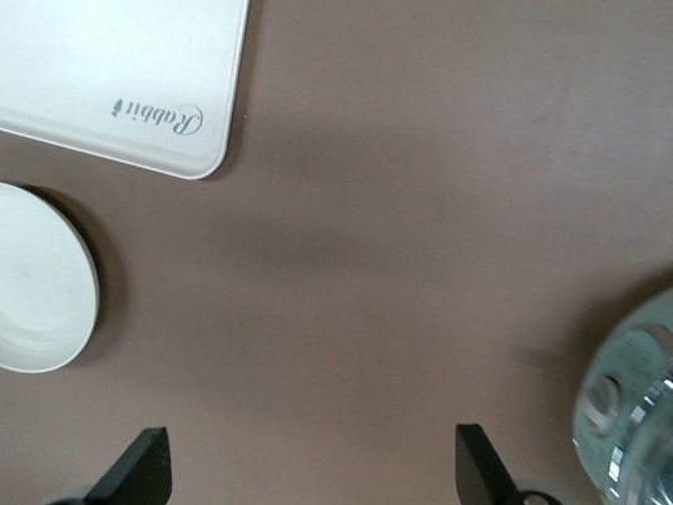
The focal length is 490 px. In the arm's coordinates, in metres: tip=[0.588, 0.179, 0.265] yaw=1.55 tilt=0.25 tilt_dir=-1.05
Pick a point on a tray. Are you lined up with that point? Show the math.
Tray: pixel (100, 55)
Going straight down, the gripper lands at: (396, 253)
Gap right in the picture ≈ -0.262 m
Gap up in the picture ≈ 0.169 m
Picture right, in the arm's axes = (cos(yaw), sin(yaw)) = (cos(1.55), sin(1.55)) = (0.021, 1.000)
Picture up, in the arm's axes = (-sin(yaw), cos(yaw)) = (-1.000, 0.021)
Move = gap right * picture right + gap up * picture up = -0.262 * (0.021, 1.000) + 0.169 * (-1.000, 0.021) = (-0.175, -0.258) m
New position = tip + move = (0.588, 0.179) + (-0.175, -0.258) = (0.413, -0.079) m
Length of the move = sqrt((-0.175)^2 + (-0.258)^2) = 0.312 m
Lined up (within 0.02 m)? 0.312 >= 0.02, so no
